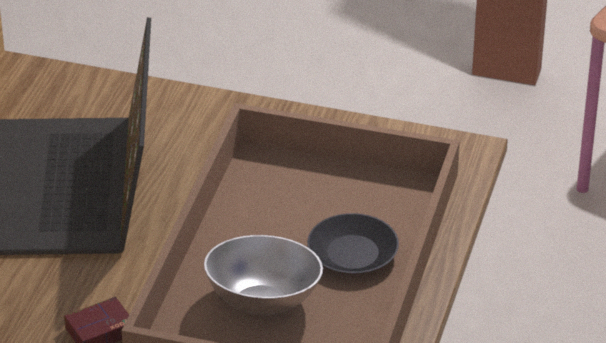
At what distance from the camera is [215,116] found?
12.546 feet

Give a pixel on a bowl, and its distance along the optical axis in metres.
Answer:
[263, 273], 3.467 metres

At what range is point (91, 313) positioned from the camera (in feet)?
11.077

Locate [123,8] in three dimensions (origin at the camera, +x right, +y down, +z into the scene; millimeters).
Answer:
(-460, -420, 5512)

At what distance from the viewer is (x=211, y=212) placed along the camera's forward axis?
361.0 cm

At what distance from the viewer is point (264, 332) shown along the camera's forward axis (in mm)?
3380

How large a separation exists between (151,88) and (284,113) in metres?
0.308

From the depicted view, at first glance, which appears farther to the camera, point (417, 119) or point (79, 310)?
point (417, 119)

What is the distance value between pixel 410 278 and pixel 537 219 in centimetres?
152.9

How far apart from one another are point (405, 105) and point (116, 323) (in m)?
1.951

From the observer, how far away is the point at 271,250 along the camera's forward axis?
11.391ft

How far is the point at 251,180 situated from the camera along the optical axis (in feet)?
12.065

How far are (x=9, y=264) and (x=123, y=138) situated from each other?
36.0cm

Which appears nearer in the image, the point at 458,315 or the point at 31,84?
the point at 31,84

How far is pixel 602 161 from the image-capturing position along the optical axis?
502.0 centimetres

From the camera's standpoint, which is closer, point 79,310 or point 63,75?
point 79,310

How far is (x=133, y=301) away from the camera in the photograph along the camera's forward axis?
3.440 metres

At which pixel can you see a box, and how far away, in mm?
[97,322], 3360 mm

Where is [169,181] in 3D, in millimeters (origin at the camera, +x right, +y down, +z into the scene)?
(-230, 18, 3679)
